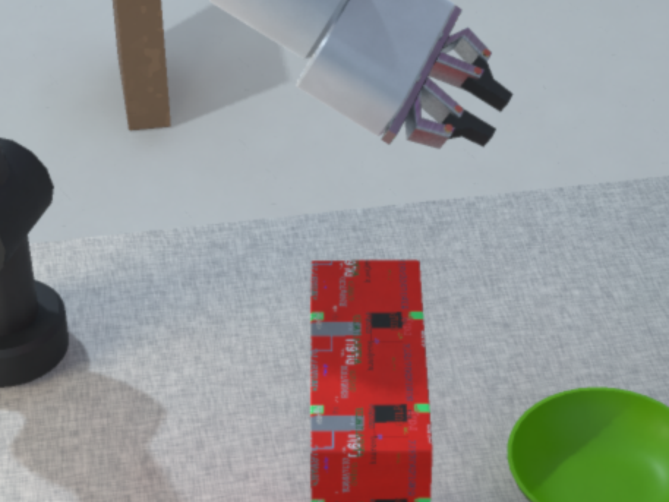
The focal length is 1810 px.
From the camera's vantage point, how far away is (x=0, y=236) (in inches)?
46.34

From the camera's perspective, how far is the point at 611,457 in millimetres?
1203

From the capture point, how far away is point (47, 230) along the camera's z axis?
2.75 metres

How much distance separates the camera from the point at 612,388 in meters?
1.21

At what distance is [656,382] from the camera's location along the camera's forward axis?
126.6 cm

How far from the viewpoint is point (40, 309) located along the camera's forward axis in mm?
1276

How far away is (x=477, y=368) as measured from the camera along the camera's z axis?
127.9 cm
